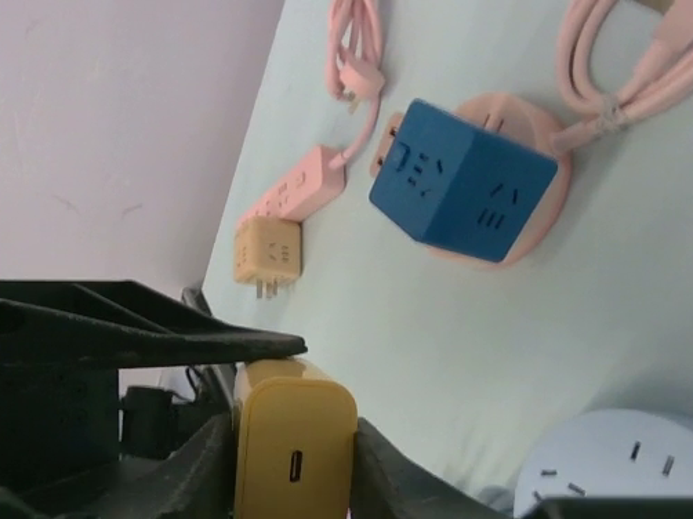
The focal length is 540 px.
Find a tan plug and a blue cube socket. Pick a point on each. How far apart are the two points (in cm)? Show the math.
Tan plug: at (269, 257), depth: about 54.5 cm
Blue cube socket: at (465, 178), depth: about 25.9 cm
Offset across the image: about 10.8 cm
Depth offset = 54.5 - 25.9 = 28.6 cm
Straight-line distance = sqrt(offset across the image^2 + depth offset^2) = sqrt(10.8^2 + 28.6^2) = 30.6 cm
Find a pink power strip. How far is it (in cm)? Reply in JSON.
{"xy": [308, 187], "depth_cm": 51.1}
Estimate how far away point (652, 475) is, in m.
0.221
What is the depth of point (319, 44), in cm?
54.9
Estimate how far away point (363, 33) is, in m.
0.434
